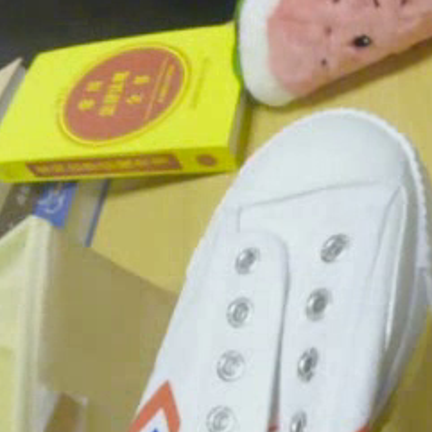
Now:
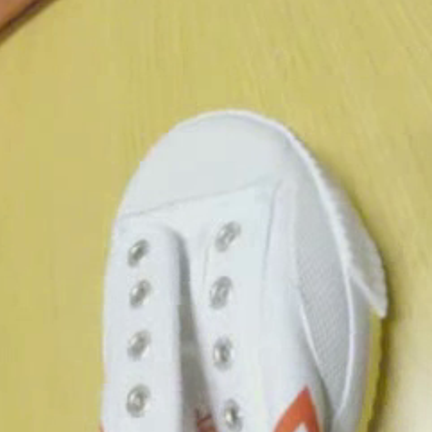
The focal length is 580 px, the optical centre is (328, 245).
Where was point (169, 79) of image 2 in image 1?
out of view
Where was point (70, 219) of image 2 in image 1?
out of view
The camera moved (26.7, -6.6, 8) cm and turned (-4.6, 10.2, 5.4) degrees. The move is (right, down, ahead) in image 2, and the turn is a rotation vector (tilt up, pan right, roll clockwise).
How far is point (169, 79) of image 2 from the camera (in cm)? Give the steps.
In image 1: out of view, so can't triangulate
Estimated depth ≈ 26.7 cm
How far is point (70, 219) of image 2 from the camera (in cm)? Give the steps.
In image 1: out of view, so can't triangulate
Estimated depth ≈ 25.0 cm
